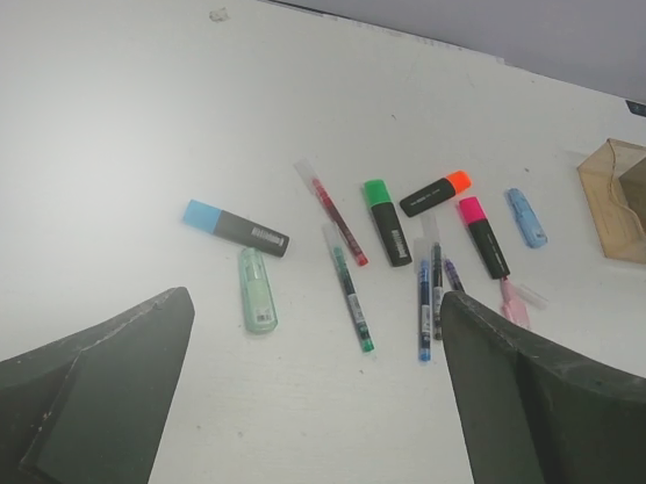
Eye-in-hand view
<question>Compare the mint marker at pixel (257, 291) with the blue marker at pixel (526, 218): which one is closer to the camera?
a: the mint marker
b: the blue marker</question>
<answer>a: the mint marker</answer>
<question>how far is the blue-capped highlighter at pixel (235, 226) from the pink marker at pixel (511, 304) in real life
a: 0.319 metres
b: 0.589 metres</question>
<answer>a: 0.319 metres</answer>
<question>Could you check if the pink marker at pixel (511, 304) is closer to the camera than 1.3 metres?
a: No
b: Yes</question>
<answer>b: Yes</answer>
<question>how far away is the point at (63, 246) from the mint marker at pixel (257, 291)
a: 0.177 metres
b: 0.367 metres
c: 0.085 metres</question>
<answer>a: 0.177 metres</answer>
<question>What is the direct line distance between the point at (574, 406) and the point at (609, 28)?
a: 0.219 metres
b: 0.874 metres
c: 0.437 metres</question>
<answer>b: 0.874 metres</answer>
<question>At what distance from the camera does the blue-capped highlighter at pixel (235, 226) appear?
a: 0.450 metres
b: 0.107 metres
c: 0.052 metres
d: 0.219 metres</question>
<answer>a: 0.450 metres</answer>
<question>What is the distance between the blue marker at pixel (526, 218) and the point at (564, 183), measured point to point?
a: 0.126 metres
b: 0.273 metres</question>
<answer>a: 0.126 metres</answer>
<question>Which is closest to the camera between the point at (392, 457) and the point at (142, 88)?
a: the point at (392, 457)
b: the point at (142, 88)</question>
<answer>a: the point at (392, 457)</answer>
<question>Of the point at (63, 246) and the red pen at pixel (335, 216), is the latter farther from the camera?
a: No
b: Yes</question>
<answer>b: Yes</answer>
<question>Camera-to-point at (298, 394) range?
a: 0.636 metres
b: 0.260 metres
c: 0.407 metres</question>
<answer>c: 0.407 metres</answer>
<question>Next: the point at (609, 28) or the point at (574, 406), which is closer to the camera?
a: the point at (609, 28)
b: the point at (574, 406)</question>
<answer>b: the point at (574, 406)</answer>
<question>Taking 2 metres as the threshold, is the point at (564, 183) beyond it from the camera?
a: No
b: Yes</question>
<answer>a: No</answer>
